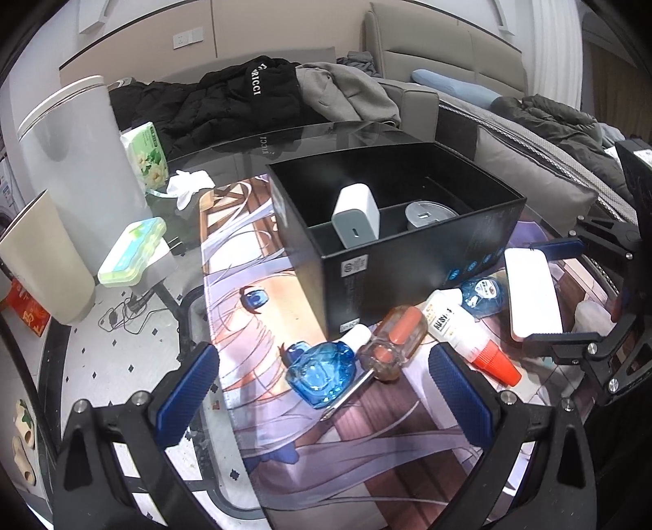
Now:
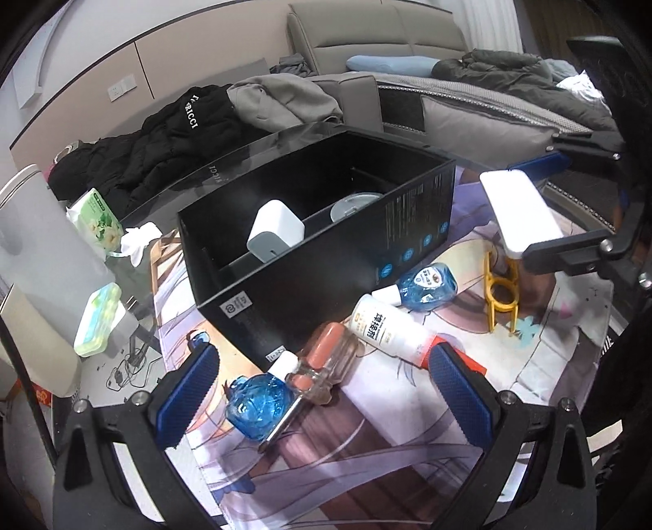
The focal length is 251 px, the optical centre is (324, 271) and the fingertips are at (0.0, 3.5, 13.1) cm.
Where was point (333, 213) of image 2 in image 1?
[408, 212]
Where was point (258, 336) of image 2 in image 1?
[349, 303]
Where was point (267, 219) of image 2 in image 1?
[357, 199]
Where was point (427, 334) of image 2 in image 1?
[484, 334]
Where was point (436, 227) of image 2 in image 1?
[495, 250]
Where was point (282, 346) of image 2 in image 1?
[358, 319]
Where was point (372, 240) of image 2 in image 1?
[448, 246]
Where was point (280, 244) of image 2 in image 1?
[366, 225]
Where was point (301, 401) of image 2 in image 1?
[372, 374]
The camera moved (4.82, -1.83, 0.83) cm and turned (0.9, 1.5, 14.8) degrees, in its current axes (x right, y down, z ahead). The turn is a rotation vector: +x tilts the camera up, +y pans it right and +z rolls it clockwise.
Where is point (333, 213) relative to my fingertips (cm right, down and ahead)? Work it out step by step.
In image 1: (408, 212)
Lens distortion: too large to triangulate
Depth by eye ≈ 21.3 cm
Right of the camera = (x − centre x) × depth / focal length = (333 − 324) × 21.3 / 251 = 0.8 cm
Down from the camera = (y − centre y) × depth / focal length = (213 − 271) × 21.3 / 251 = -4.9 cm
Offset = (right, down, depth) − fingertips = (0.8, -4.9, 21.3) − (0.0, 3.5, 13.1) = (0.8, -8.4, 8.2) cm
Is that point where the fingertips would close? no
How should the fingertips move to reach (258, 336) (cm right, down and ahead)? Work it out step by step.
In image 1: (349, 303)
Lens distortion: small
With the camera's turn undone = (349, 303) rotated by (-0.9, -1.5, -14.8) degrees = (350, 300)
Parallax in x = 350 − 258 = 92 px
Pixels from centre = 350 − 324 = 26 px
Depth = (focal length × move right − pixels from centre × move ahead) / parallax = (251 × 4.82 − 26 × 0.83) / 92 = (1209.82 − 21.58) / 92 = 1188.24 / 92 = 12.9 cm
Right of the camera ≈ -3.6 cm
Down from the camera ≈ 3.5 cm
Offset = (right, down, depth) − fingertips = (-3.6, 3.5, 12.9) − (0.0, 3.5, 13.1) = (-3.6, 0.0, -0.2) cm
Is that point where the fingertips would close? maybe
